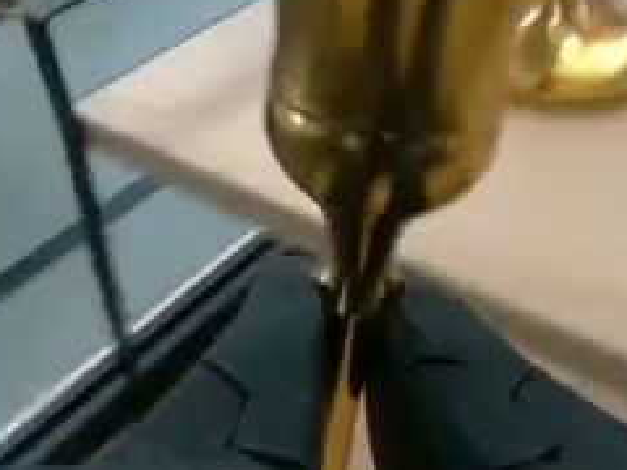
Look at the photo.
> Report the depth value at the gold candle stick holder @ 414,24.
0.075 metres.
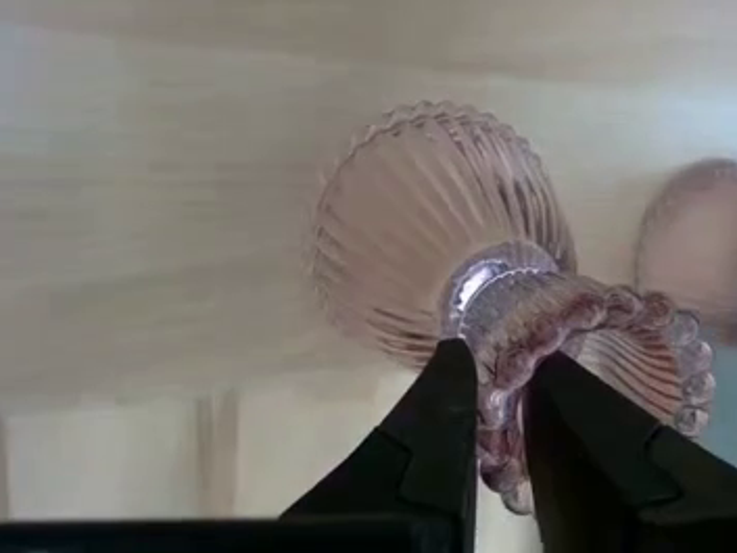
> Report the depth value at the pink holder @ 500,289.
0.141 metres.
